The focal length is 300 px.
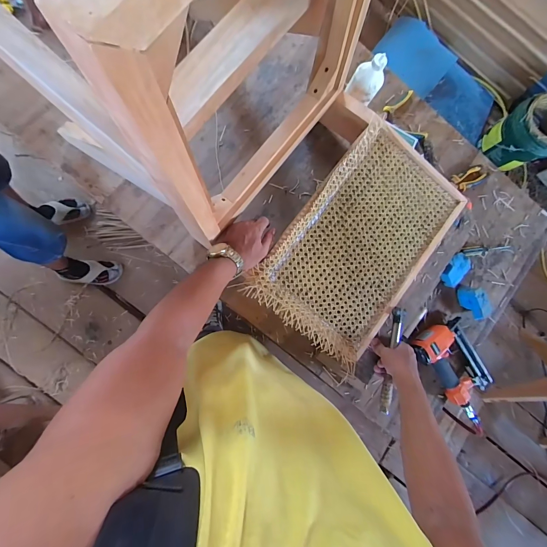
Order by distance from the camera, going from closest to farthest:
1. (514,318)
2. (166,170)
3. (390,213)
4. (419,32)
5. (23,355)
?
(166,170), (390,213), (23,355), (419,32), (514,318)

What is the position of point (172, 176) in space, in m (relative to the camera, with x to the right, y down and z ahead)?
(-0.115, -0.110, 0.344)

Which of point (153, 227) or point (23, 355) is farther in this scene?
point (23, 355)

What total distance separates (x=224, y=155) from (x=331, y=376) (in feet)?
2.069

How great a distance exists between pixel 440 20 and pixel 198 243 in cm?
183.9

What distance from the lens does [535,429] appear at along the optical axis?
186.5cm

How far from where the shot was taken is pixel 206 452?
0.758ft

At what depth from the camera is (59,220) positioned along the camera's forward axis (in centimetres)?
132.0

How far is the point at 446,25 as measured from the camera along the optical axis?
158.9 centimetres

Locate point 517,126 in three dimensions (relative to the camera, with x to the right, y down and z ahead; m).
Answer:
(1.153, -0.693, 1.430)

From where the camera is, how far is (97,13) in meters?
0.177

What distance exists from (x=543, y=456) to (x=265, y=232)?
2.366 m

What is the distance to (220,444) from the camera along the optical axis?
9.88 inches

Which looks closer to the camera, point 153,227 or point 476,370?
point 153,227

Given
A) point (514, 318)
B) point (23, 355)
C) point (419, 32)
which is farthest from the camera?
point (514, 318)

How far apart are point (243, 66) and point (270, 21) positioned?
0.089 metres

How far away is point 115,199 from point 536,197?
2.354m

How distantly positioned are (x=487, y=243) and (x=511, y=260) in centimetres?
9.6

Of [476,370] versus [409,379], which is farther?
[476,370]

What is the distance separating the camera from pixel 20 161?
134.3 centimetres

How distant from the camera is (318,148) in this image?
2.702 ft

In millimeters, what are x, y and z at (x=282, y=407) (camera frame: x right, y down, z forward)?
(12, 184, 414)

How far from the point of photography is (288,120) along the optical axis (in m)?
0.645
